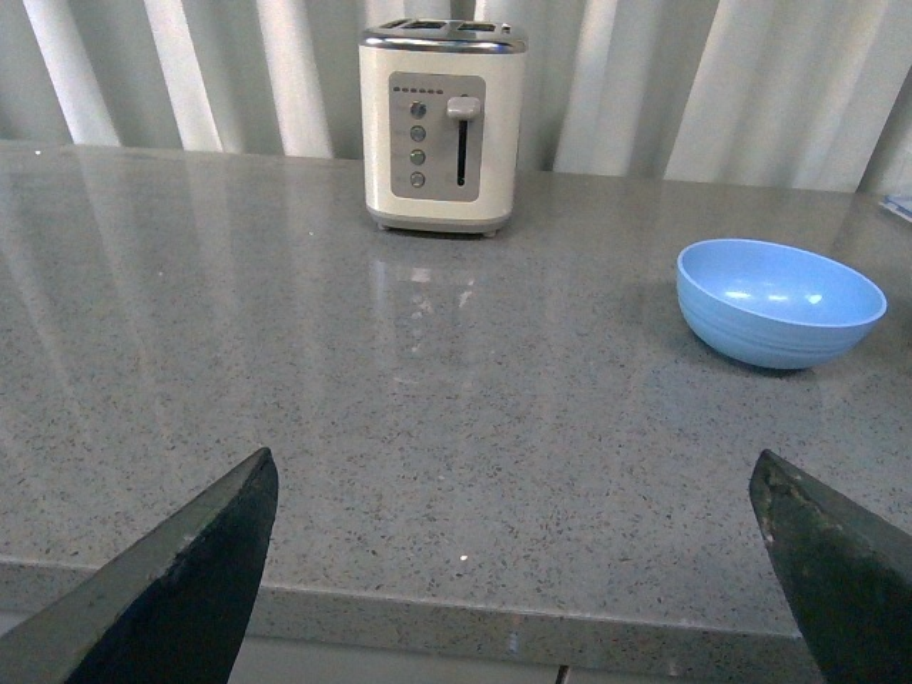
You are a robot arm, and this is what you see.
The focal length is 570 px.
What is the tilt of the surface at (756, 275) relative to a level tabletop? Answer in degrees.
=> 66 degrees.
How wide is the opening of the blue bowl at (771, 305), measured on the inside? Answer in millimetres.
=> 127 mm.
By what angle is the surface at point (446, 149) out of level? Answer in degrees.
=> 87 degrees.
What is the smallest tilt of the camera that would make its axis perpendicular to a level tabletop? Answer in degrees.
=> 58 degrees.
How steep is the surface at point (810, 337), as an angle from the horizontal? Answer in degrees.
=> 75 degrees.
